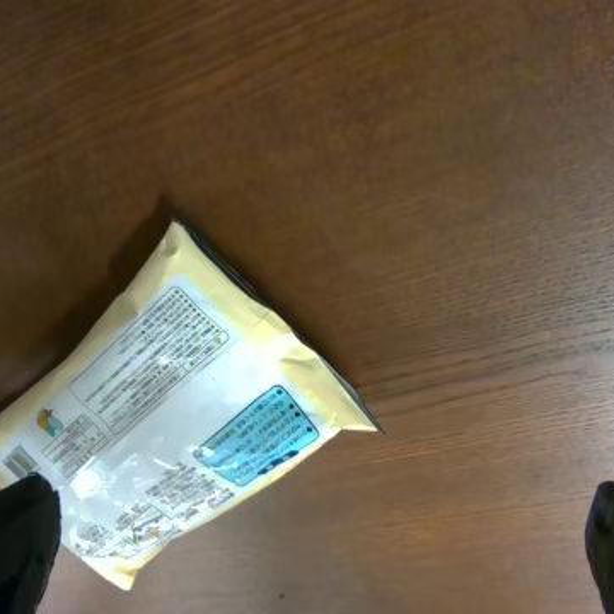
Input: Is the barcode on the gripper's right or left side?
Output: left
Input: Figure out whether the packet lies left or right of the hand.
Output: left
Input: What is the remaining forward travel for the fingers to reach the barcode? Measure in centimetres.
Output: 16.7 centimetres
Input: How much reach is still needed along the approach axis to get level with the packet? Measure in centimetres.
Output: 15.2 centimetres
